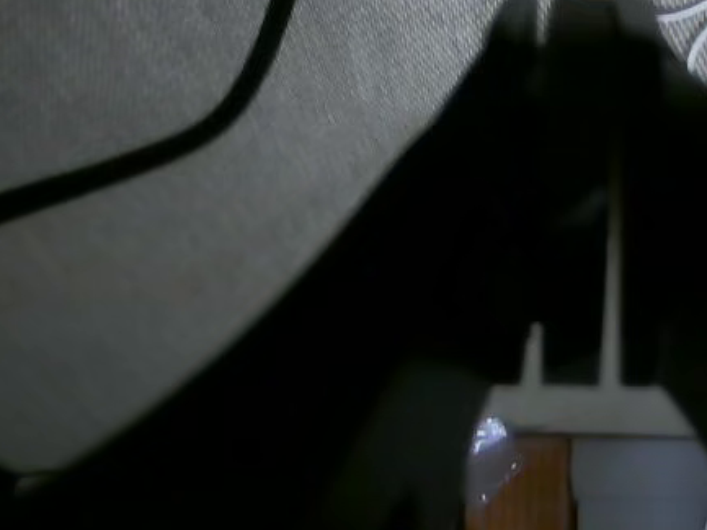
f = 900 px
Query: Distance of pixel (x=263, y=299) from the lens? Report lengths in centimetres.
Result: 119.0
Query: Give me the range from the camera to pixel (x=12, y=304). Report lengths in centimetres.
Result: 127.5
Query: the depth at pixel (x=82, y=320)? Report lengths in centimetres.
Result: 128.9
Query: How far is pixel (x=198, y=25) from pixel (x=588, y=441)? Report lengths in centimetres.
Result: 94.5
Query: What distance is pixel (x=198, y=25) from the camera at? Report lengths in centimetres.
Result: 82.2
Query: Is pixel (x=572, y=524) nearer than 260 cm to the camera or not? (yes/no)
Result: yes
